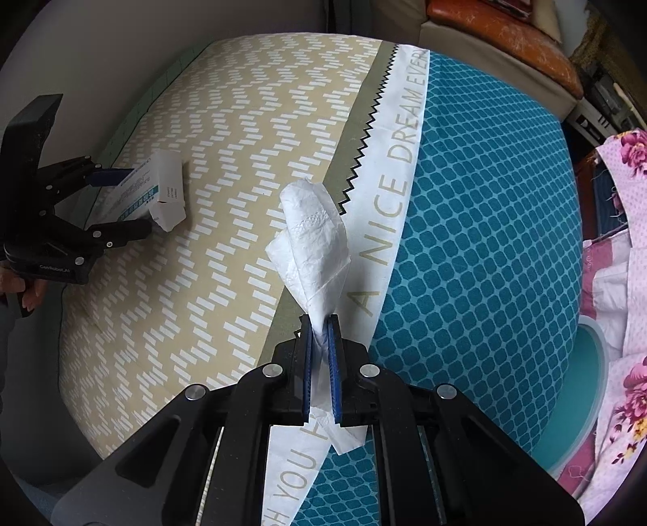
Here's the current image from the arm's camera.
camera-to-point column 157, row 355 distance (mm): 158
camera-to-point column 210, row 335 distance (mm): 158
camera-to-point column 358, row 244 distance (mm): 162
camera-to-point column 368, row 167 distance (mm): 173
camera-to-point column 397, row 223 distance (mm): 162
camera-to-point column 330, row 463 distance (mm): 127
lens-to-point column 460, row 242 distance (mm): 153
